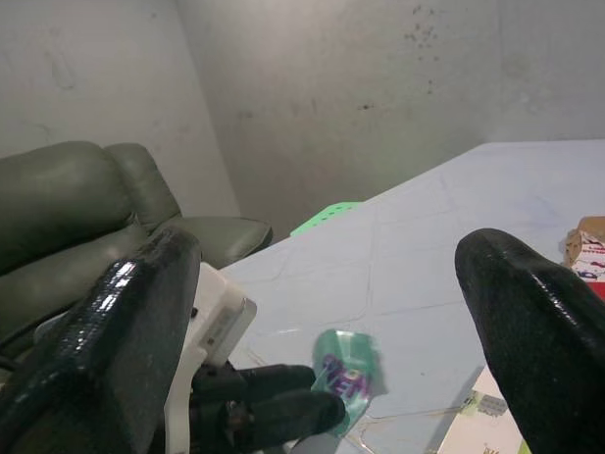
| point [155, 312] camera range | 72 mm. |
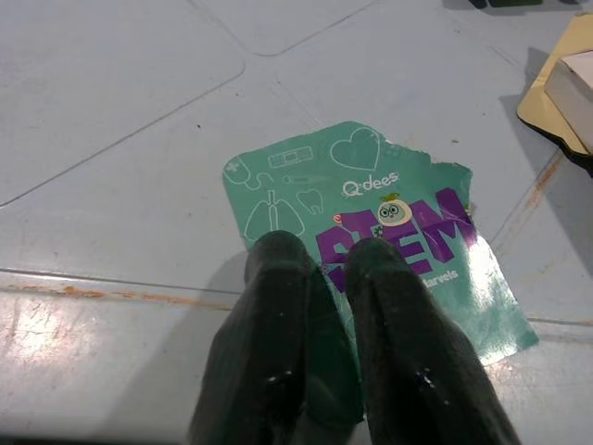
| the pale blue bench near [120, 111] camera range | 140 mm. |
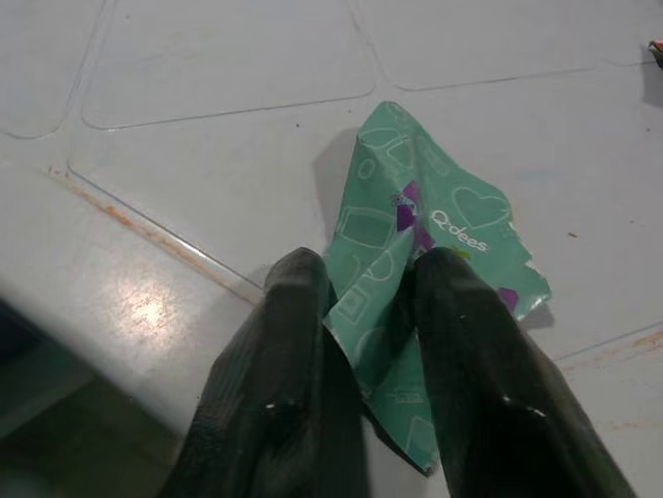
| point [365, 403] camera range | 99 mm. |
